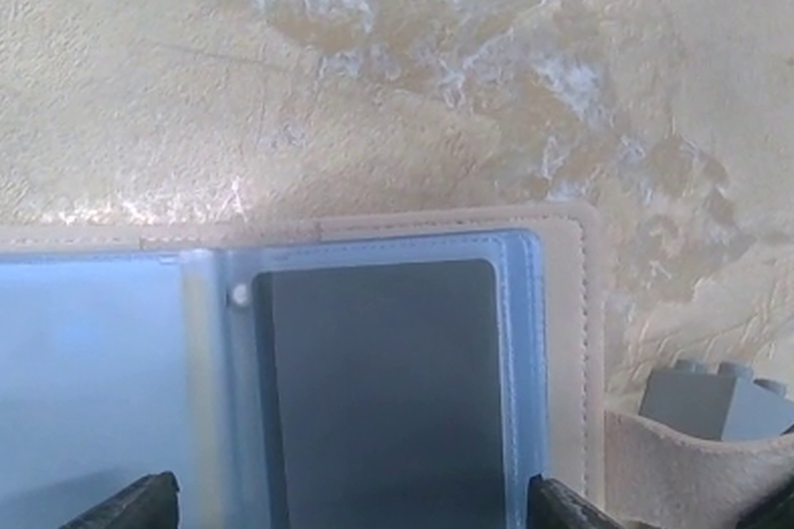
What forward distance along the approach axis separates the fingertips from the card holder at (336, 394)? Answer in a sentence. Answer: In the gripper's forward direction, the gap from the tips to the card holder at (336, 394) measures 2.4cm.
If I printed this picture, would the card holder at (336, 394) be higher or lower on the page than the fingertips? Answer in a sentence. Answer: The card holder at (336, 394) is higher in the picture.
